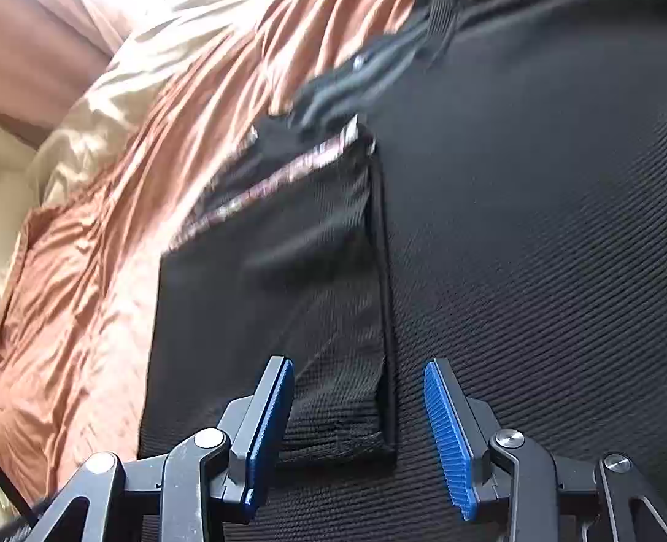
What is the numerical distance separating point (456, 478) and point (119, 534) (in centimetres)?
7.8

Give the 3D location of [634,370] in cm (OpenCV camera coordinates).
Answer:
(11.4, 3.9, 10.9)

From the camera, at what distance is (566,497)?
6.2cm

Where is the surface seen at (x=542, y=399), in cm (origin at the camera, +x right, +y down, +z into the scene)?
(8.2, 5.2, 13.0)

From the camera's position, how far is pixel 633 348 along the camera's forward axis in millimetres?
113

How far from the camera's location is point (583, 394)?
120 millimetres

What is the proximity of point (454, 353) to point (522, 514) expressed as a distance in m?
0.112

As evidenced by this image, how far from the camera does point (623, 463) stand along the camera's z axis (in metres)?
0.060

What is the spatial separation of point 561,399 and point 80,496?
0.522ft

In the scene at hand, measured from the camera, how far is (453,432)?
0.273ft

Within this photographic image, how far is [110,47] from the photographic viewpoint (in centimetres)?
97.1

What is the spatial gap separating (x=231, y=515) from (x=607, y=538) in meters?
0.078

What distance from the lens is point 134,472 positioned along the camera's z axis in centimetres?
7.3

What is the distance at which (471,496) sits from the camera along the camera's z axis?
0.067 m

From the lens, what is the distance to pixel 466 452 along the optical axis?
7.5 centimetres

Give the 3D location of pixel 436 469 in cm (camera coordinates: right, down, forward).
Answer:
(4.3, 8.5, 14.3)

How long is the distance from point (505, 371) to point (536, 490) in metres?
0.093
